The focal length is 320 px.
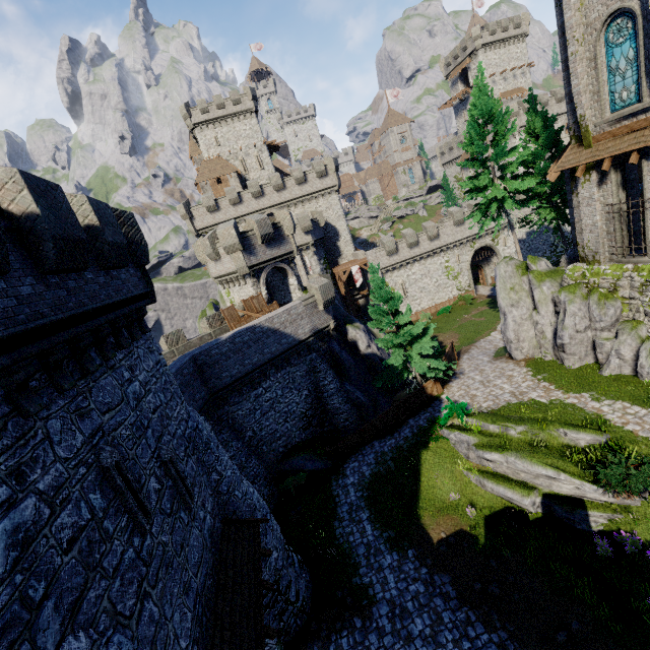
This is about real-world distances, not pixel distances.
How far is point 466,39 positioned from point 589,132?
60010 millimetres

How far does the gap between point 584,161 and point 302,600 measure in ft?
81.8

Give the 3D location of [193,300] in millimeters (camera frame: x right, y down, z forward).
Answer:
(-31616, -5981, 78125)

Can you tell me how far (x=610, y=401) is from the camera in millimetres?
15742

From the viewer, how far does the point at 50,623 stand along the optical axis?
14.2 feet

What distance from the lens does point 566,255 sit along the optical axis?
23.1 m

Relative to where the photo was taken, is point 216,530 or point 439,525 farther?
point 439,525

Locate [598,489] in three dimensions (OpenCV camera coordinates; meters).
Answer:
(10.42, 6.25, 12.38)

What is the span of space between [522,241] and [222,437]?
4705 cm

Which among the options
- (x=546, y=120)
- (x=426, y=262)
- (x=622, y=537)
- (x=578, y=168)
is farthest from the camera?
(x=426, y=262)

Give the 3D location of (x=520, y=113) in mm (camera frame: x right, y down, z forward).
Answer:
(29853, -32334, 49625)

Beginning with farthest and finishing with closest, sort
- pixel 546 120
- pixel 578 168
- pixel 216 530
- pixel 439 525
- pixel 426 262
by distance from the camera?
pixel 426 262, pixel 546 120, pixel 578 168, pixel 439 525, pixel 216 530

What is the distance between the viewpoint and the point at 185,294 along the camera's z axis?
78.2 metres

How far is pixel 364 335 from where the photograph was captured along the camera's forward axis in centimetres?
2675

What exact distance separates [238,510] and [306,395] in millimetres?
11807

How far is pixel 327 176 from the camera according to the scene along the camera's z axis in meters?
43.8

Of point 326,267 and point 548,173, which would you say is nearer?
point 548,173

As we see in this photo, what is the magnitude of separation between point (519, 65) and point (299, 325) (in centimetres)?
7084

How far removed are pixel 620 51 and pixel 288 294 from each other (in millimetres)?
24076

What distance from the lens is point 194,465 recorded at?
10.9m

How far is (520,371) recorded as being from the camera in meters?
20.8

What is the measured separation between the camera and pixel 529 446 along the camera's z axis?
48.1ft

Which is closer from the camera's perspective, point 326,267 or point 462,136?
point 326,267
